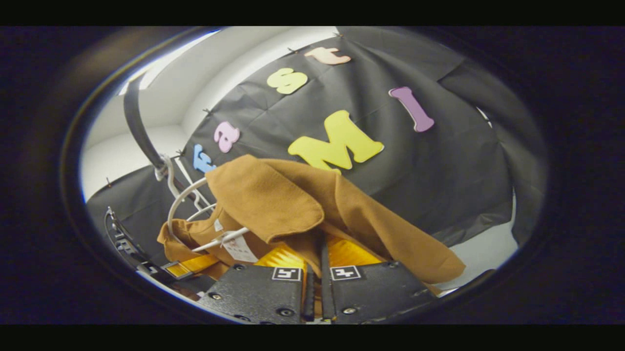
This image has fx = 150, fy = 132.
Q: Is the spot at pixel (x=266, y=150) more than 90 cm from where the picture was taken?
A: No.
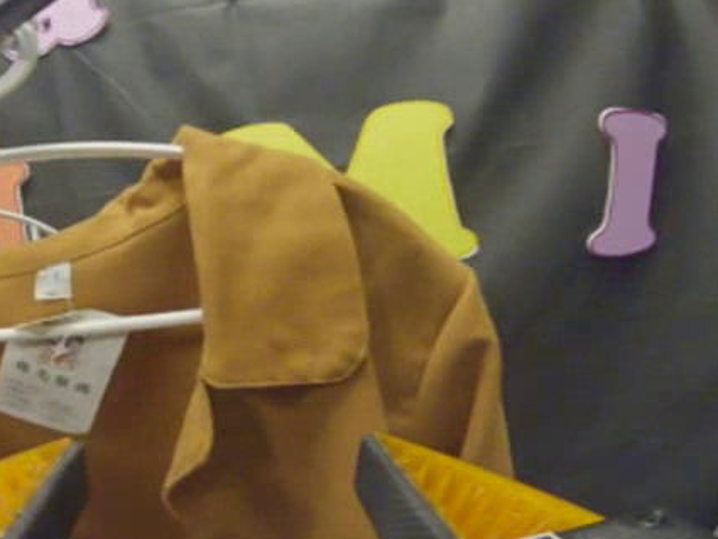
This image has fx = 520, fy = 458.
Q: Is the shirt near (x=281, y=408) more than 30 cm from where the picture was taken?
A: No.
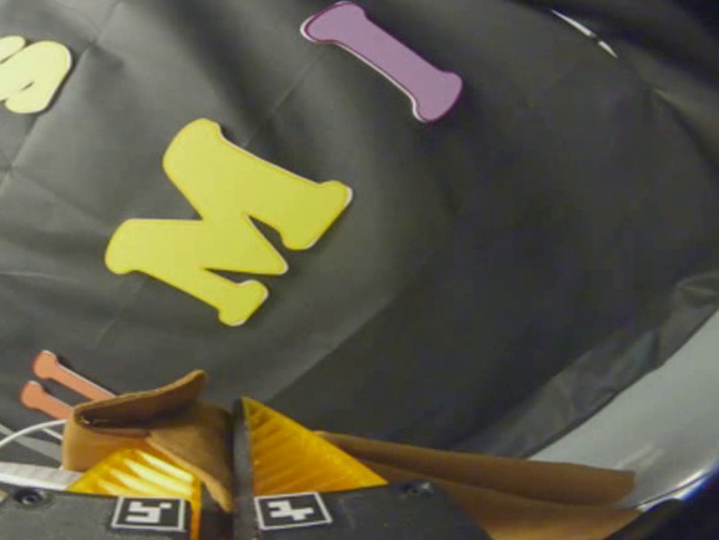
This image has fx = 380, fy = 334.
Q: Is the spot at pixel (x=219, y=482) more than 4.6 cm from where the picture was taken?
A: Yes.
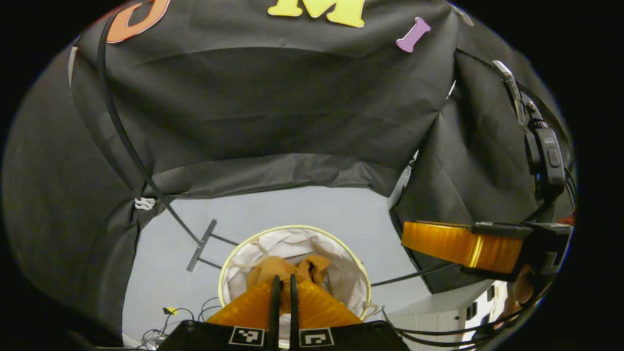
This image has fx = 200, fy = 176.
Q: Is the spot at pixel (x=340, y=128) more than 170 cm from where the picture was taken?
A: No.
